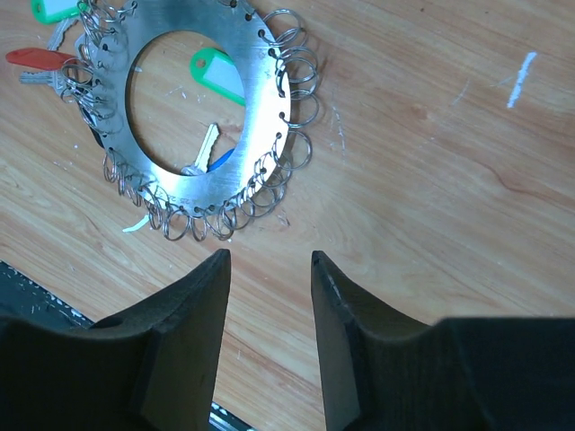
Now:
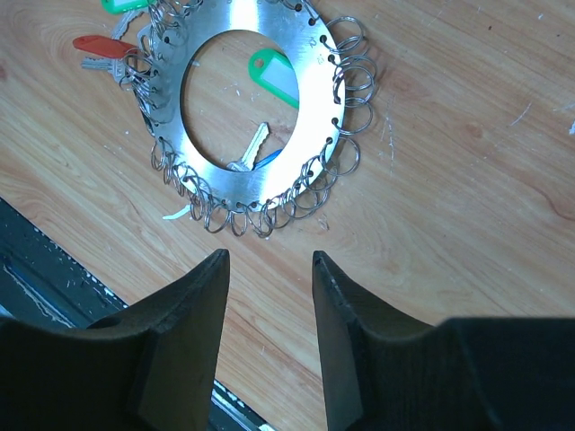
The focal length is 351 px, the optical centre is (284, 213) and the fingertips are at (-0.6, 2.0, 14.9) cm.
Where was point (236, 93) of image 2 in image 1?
[182, 96]
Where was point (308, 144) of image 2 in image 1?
[259, 140]
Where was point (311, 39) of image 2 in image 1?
[249, 35]
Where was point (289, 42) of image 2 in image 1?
[228, 39]
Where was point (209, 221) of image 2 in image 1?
[169, 229]
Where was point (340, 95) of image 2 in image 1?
[285, 88]
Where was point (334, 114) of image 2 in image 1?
[281, 108]
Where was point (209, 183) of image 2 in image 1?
[165, 190]
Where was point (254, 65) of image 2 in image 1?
[196, 66]
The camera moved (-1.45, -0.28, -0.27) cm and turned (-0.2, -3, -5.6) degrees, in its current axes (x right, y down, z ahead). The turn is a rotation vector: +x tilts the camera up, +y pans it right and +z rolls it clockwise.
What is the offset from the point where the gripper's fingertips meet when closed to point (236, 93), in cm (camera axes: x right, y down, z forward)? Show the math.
Same point in image 1: (182, 96)
Lens distortion: small
Without the rotation = (182, 96) rotated by (0.2, 3, 5.6) degrees = (213, 88)
Parallax in x = 213 - 236 = -23 px
Pixels from centre = 213 - 284 = -71 px
Depth = (focal length * move right - pixels from centre * move ahead) / parallax = (351 * (-1.45) - (-71) * (-0.27)) / (-23) = (-508.95 - 19.17) / (-23) = -528.12 / (-23) = 23.0 cm
Right of the camera = (x - centre x) * depth / focal length = (236 - 284) * 23.0 / 351 = -3.1 cm
Down from the camera = (y - centre y) * depth / focal length = (93 - 213) * 23.0 / 351 = -7.9 cm
Offset = (right, down, depth) - fingertips = (-3.1, -7.9, 23.0) - (-0.6, 2.0, 14.9) = (-2.5, -9.9, 8.1) cm
Is that point where the fingertips would close? no
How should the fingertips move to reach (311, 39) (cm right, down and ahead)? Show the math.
Same point in image 1: (249, 35)
Lens distortion: small
Without the rotation = (249, 35) rotated by (0.2, 3, 5.6) degrees = (285, 32)
Parallax in x = 285 - 311 = -26 px
Pixels from centre = 285 - 284 = 1 px
Depth = (focal length * move right - pixels from centre * move ahead) / parallax = (351 * (-1.45) - 1 * (-0.27)) / (-26) = (-508.95 - (-0.27)) / (-26) = -508.68 / (-26) = 19.6 cm
Right of the camera = (x - centre x) * depth / focal length = (311 - 284) * 19.6 / 351 = 1.5 cm
Down from the camera = (y - centre y) * depth / focal length = (39 - 213) * 19.6 / 351 = -9.7 cm
Offset = (right, down, depth) - fingertips = (1.5, -9.7, 19.6) - (-0.6, 2.0, 14.9) = (2.1, -11.7, 4.7) cm
Is that point where the fingertips would close? no
